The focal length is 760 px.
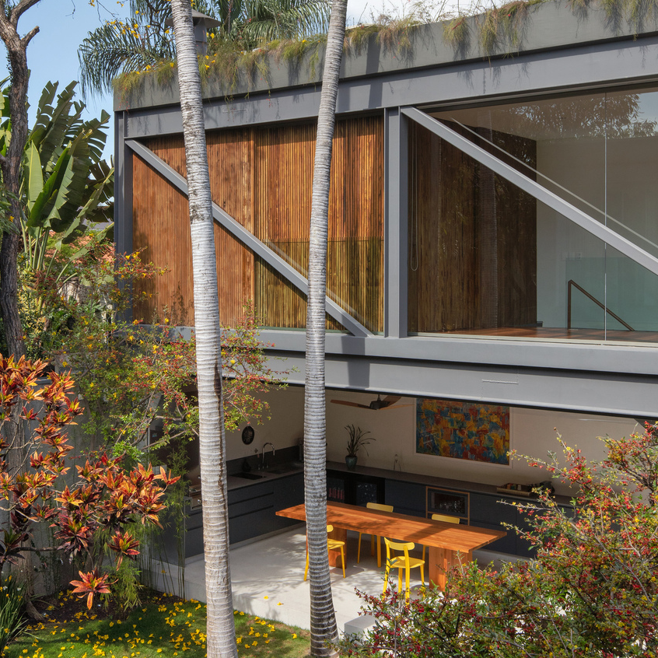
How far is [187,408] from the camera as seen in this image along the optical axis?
9958 mm

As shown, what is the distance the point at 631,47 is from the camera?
23.9ft

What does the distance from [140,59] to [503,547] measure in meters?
15.5

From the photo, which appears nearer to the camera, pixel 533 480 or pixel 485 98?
pixel 485 98

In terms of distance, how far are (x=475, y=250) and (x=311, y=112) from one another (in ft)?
8.90

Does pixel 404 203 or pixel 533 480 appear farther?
pixel 533 480

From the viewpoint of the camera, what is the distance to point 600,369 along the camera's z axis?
7410 millimetres

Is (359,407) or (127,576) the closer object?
(127,576)

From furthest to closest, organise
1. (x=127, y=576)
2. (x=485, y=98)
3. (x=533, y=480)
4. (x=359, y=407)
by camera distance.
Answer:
(x=359, y=407) > (x=533, y=480) > (x=127, y=576) > (x=485, y=98)

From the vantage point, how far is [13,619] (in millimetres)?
9489

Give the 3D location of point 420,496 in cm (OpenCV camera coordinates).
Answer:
(160, 293, 1327)

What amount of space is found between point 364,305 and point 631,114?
368 centimetres

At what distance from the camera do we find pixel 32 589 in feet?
34.3

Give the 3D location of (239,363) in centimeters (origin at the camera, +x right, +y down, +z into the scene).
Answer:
(-115, 45, 990)

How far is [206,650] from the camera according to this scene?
8.96m

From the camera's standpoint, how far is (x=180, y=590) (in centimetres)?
1088

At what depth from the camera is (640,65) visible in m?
7.24

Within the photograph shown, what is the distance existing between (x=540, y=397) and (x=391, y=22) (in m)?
4.67

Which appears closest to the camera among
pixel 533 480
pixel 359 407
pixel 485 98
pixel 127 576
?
pixel 485 98

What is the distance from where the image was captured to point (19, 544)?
9.77m

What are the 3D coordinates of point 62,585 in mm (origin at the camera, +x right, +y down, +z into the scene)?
(-3778, 3637, 10909)

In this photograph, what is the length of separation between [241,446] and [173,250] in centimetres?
447

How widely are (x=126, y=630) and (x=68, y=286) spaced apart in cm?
817
